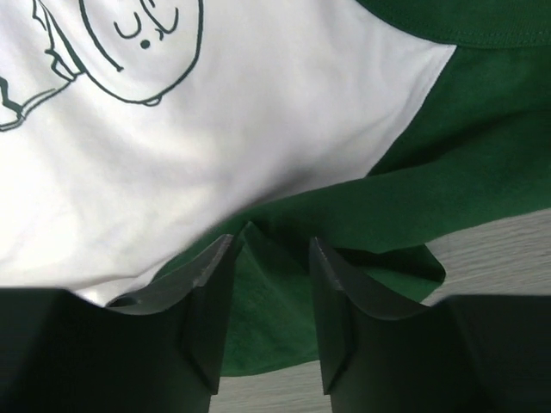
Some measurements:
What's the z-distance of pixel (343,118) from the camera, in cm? 17.5 cm
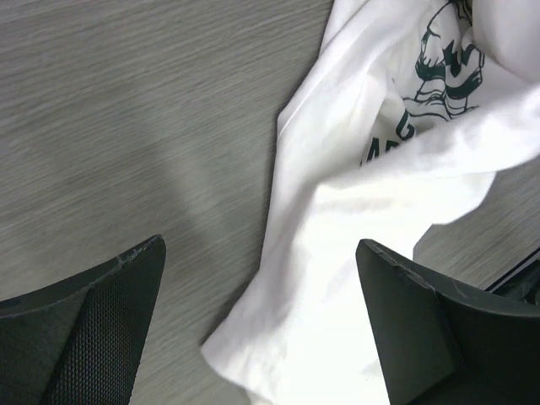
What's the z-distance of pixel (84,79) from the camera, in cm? 18.9 cm
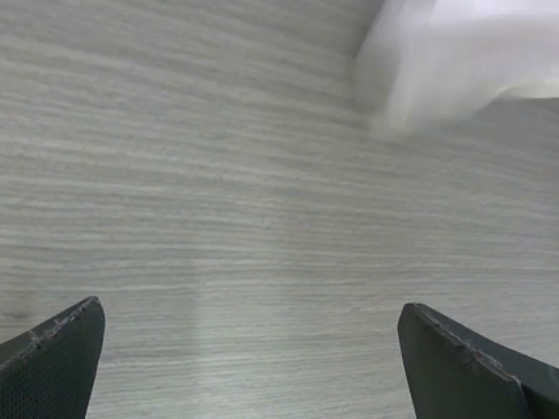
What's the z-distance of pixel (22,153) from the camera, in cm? 23.3 cm
